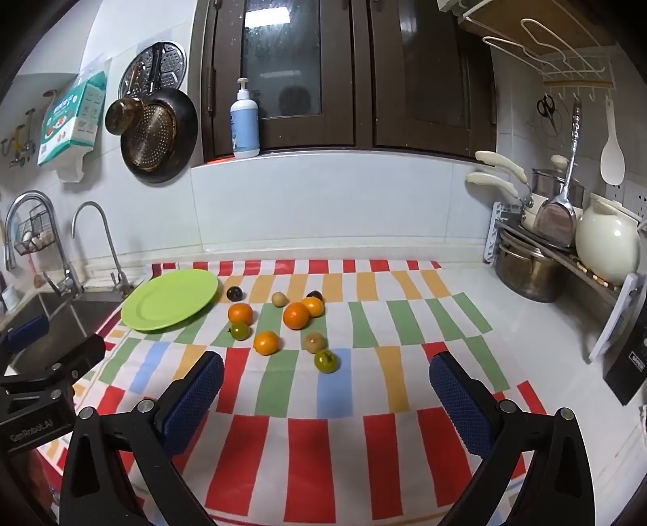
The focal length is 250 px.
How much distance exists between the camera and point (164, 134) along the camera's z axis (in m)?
0.366

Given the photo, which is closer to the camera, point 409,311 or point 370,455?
point 370,455

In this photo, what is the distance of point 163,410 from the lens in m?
0.062

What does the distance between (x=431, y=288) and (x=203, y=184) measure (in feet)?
1.723

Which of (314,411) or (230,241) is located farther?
(230,241)

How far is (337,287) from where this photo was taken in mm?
472

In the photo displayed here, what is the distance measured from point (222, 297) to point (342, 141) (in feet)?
1.386

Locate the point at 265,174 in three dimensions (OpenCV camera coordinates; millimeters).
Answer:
(-128, -214, 471)

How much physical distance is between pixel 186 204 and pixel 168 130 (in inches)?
7.05

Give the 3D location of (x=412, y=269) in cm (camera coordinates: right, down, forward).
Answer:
(18.6, -2.0, 52.4)

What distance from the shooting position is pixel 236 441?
0.663ft

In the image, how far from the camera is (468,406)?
69 mm

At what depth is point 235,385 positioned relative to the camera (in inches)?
10.57

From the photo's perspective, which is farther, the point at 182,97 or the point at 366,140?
the point at 366,140

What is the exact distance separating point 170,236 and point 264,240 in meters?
0.248

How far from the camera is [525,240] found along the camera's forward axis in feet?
1.284

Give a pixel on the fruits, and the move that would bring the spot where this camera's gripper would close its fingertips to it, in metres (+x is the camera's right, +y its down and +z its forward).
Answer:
(297, 316), offset (-0.044, 0.017, 0.221)

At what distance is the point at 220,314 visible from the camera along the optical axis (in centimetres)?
39.5
